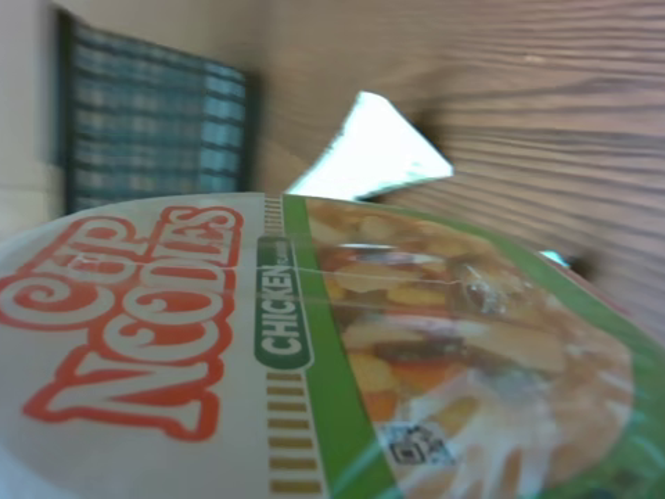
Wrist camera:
- quick q: point 216,28 under 60 centimeters from the cam?
[A] Yes
[B] No
- B
- Find the distance between point 351,117 and the camera.
[A] 20.0 centimeters
[B] 43.1 centimeters
- B
- Report the depth value at point 495,182.
[A] 28.6 centimeters
[B] 51.2 centimeters
- A
- Along the viewing direction, how far away is point 520,207?
[A] 6.3 centimeters
[B] 56.0 centimeters
[C] 27.0 centimeters
[D] 13.0 centimeters
- C
- In this picture, how far from the camera is point 130,124?
[A] 53.4 centimeters
[B] 183.4 centimeters
[C] 121.6 centimeters
[D] 80.6 centimeters
- A
